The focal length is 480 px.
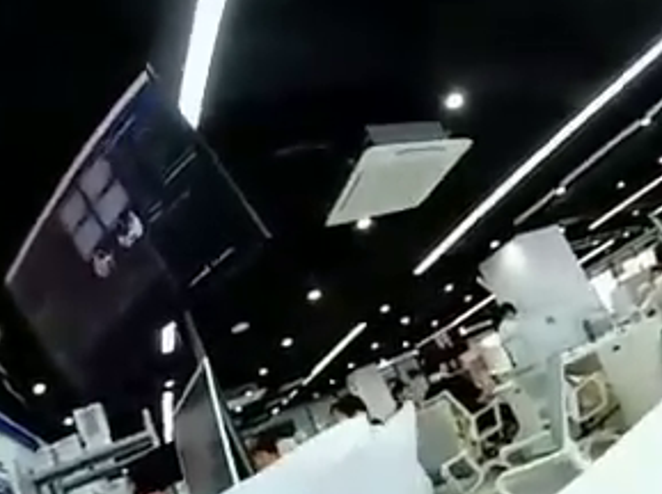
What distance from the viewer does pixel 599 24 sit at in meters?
3.128

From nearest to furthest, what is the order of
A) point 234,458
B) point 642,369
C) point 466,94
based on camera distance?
1. point 234,458
2. point 642,369
3. point 466,94

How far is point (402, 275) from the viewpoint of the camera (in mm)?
5268

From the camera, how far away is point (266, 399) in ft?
16.760

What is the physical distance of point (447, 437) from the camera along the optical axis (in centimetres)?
264.3

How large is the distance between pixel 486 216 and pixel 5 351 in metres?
5.002

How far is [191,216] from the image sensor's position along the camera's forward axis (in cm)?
71.8

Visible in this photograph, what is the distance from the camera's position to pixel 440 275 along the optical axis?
5159 millimetres

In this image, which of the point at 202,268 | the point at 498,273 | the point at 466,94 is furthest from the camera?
the point at 498,273

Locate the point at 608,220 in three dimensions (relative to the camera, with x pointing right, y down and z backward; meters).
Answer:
(3.328, -0.493, -5.228)

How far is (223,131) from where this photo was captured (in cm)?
297.9

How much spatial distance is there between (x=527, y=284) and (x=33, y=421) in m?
5.832

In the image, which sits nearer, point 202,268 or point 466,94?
point 202,268

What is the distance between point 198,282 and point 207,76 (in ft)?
5.178

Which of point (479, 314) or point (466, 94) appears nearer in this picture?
point (466, 94)

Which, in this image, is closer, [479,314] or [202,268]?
[202,268]

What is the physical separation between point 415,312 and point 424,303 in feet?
0.465

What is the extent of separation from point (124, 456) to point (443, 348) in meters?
3.527

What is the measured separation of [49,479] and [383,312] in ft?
13.077

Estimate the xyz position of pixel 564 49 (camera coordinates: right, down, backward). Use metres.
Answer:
(1.775, -1.707, -3.337)

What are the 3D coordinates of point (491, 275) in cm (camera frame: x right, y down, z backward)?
(173.0, 26.8, -504.8)

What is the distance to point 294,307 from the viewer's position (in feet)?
17.155

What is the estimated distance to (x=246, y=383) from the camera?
526.9 cm
